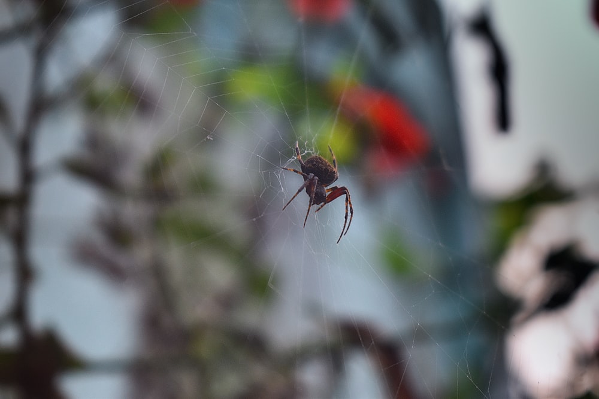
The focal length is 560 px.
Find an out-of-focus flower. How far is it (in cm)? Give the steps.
Position in the image: (384, 127)
Edge pixels: (339, 85), (413, 161)
Size in pixels = √((413 − 339)² + (161 − 85)²) = 106 px
Physical size ≈ 7.0 cm
Depth = focal length × physical size / size in pixels = 560 × 7.0 / 106 = 37.0 cm
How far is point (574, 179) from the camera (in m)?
0.354
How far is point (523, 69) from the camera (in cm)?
38.4
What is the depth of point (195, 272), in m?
0.321
